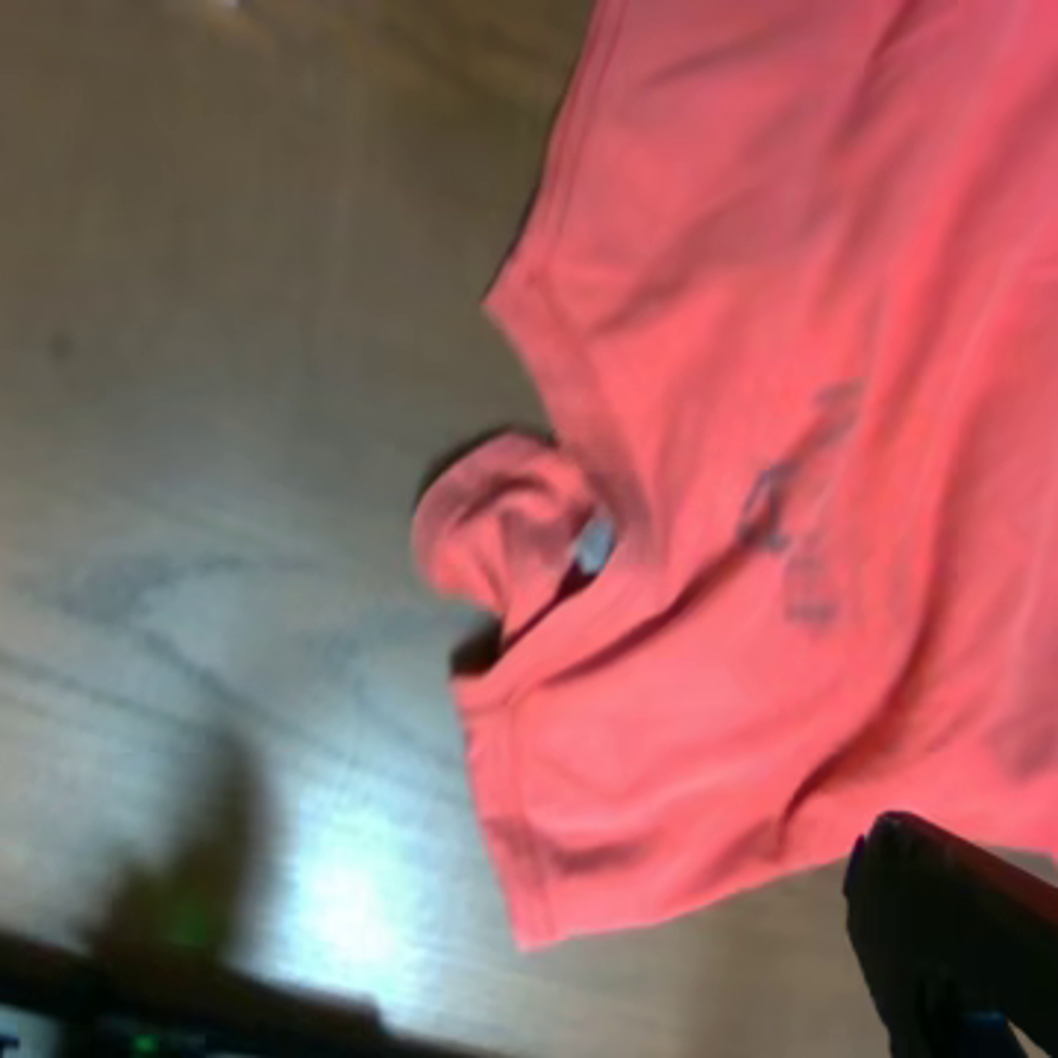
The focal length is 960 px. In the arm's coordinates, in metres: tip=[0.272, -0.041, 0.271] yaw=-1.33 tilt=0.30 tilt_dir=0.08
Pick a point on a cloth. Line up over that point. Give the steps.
Cloth: at (912, 304)
Spot straight below the gripper: (364, 503)
Gap right in the image ≈ 0.210 m
Gap up in the image ≈ 0.079 m
Image right, in the arm's axes = (cos(yaw), sin(yaw)) = (cos(-1.33), sin(-1.33)) = (0.238, -0.971)
Image up, in the arm's axes = (-sin(yaw), cos(yaw)) = (0.971, 0.238)
Move = gap right × image right + gap up × image up = 0.210 × (0.238, -0.971) + 0.079 × (0.971, 0.238) = (0.127, -0.185) m
Target = tip + move = (0.272, -0.041) + (0.127, -0.185) = (0.399, -0.226) m
Distance to move = √(0.127² + (-0.185)²) = 0.224 m
Lined up before the move (within 0.02 m)? 0.224 ≥ 0.02, so no
